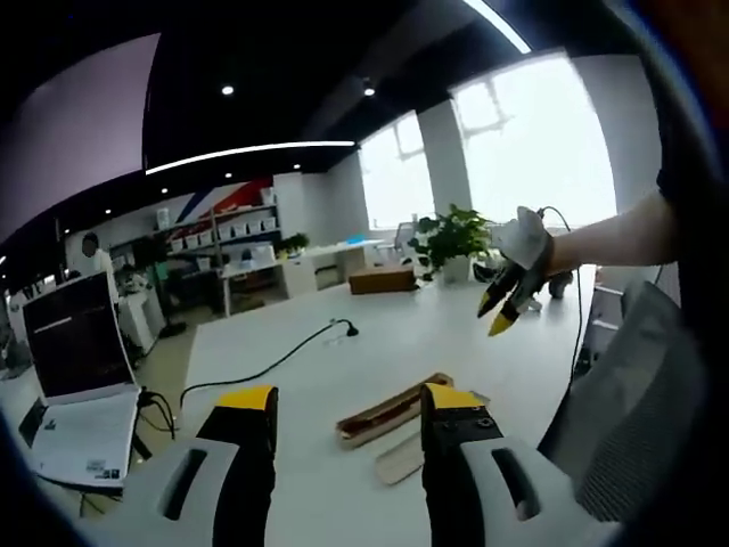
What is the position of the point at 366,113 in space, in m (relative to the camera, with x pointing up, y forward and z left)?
(2.785, 3.433, -0.162)

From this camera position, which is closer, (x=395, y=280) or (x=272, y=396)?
(x=272, y=396)

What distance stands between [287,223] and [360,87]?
3987mm

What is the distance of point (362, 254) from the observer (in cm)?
377.8

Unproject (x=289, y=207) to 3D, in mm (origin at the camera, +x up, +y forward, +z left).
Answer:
(1775, 5896, 1727)

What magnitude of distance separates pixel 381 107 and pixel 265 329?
3863 millimetres

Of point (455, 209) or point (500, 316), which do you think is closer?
point (500, 316)

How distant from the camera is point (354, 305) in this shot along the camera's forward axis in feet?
3.31

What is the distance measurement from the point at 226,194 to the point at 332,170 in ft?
9.45

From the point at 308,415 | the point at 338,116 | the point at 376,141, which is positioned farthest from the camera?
the point at 376,141

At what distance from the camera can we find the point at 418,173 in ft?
11.54

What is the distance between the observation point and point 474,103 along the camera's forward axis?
217.4 centimetres

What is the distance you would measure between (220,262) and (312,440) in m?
5.92

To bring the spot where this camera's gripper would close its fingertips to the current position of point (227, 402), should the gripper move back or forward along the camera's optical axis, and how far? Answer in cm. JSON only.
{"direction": "back", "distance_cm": 4.6}

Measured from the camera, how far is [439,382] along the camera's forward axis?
435mm

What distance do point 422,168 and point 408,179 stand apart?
376 millimetres

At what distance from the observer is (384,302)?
991mm

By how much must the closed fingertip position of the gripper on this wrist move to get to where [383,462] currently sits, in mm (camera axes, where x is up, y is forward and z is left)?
(-228, 159, -43)

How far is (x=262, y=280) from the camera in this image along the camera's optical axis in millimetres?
4892

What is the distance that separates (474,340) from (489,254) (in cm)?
68.5

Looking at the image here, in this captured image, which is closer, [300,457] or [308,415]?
[300,457]

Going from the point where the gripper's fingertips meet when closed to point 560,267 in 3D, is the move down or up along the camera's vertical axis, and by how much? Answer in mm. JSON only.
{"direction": "up", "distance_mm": 64}

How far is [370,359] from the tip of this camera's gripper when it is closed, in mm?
495

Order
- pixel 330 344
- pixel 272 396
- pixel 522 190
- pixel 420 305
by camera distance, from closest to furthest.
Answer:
pixel 272 396 → pixel 330 344 → pixel 420 305 → pixel 522 190

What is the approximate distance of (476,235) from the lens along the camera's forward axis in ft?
3.38

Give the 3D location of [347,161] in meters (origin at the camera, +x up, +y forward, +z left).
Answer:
(2.719, 5.227, 0.206)

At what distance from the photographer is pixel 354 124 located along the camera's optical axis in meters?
3.85
